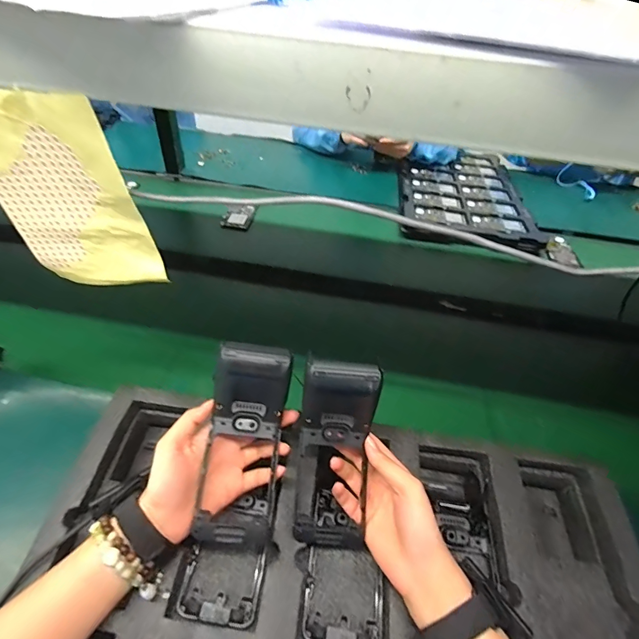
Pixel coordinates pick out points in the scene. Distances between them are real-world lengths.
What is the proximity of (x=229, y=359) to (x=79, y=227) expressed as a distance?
0.599ft

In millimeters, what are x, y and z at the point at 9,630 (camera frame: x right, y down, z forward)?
(-229, 229, 286)

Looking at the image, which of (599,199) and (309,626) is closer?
(309,626)

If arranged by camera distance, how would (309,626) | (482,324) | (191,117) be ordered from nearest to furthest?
(309,626), (482,324), (191,117)

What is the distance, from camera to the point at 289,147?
1.185 m

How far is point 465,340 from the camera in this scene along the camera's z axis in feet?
2.255

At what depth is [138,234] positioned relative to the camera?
0.340 meters

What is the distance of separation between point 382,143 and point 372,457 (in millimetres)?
938

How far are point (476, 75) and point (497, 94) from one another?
0.053 feet

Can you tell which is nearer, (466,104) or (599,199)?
(466,104)

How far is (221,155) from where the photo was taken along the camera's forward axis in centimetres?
110.5

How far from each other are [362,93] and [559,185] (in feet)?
3.904

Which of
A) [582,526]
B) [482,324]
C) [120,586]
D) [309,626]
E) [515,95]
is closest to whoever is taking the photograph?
[515,95]

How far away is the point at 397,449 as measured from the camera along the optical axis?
44.8 cm

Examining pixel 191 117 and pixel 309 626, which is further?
pixel 191 117

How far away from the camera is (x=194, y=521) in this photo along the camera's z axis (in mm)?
351

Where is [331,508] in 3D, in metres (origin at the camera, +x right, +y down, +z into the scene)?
(0.012, 0.208, 0.429)

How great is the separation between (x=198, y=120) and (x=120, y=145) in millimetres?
308

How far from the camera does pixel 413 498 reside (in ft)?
1.162

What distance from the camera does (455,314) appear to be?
726mm

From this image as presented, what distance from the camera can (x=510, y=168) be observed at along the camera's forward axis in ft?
3.940

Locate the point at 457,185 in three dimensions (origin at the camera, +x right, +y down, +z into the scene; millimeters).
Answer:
(393, -382, 1069)

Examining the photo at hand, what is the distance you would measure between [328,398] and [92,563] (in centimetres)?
23.6
